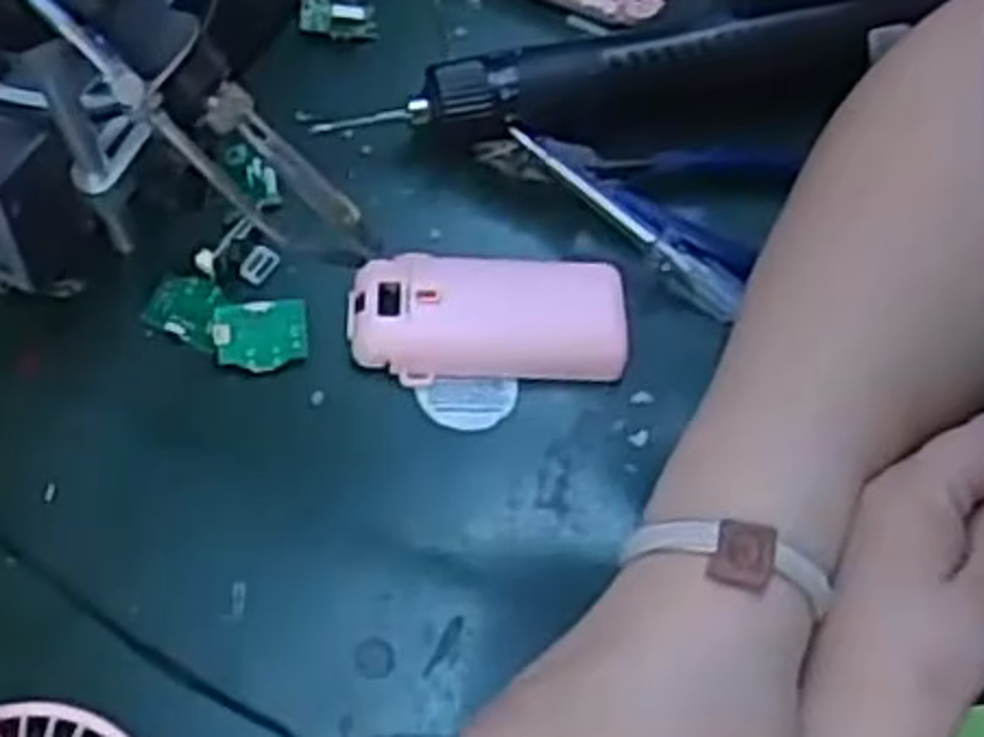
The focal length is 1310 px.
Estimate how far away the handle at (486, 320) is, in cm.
45.6
